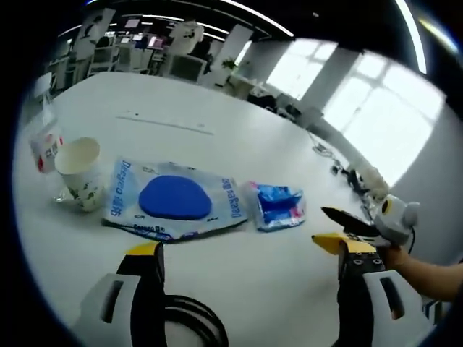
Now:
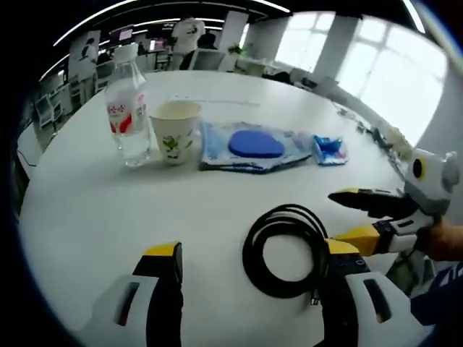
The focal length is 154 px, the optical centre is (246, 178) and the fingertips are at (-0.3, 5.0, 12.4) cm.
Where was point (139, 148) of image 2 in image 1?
[55, 187]
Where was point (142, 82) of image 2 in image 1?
[51, 121]
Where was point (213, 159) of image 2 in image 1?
[116, 215]
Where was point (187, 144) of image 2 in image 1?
[87, 196]
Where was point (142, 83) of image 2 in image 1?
[51, 122]
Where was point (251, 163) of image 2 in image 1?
[156, 228]
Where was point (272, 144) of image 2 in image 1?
[196, 200]
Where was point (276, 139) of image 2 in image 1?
[206, 192]
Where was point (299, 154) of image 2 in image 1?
[229, 219]
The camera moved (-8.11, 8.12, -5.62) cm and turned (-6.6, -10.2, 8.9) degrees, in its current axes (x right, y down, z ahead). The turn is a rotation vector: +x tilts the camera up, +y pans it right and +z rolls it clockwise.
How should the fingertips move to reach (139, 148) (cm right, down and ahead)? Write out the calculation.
Same point in image 1: (55, 187)
Lens distortion: too large to triangulate
Estimated depth: about 17.9 cm
Right of the camera: about -15.3 cm
Down from the camera: about -4.3 cm
Offset = (right, down, depth) - fingertips = (-15.3, -4.3, 17.9) - (-0.3, 5.0, 12.4) = (-15.0, -9.3, 5.5) cm
Between the fingers? no
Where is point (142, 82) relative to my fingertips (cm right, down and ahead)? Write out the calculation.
Same point in image 1: (51, 121)
Lens distortion: too large to triangulate
Estimated depth: about 13.1 cm
Right of the camera: about -13.0 cm
Down from the camera: about -12.0 cm
Offset = (right, down, depth) - fingertips = (-13.0, -12.0, 13.1) - (-0.3, 5.0, 12.4) = (-12.7, -17.0, 0.7) cm
Between the fingers? no
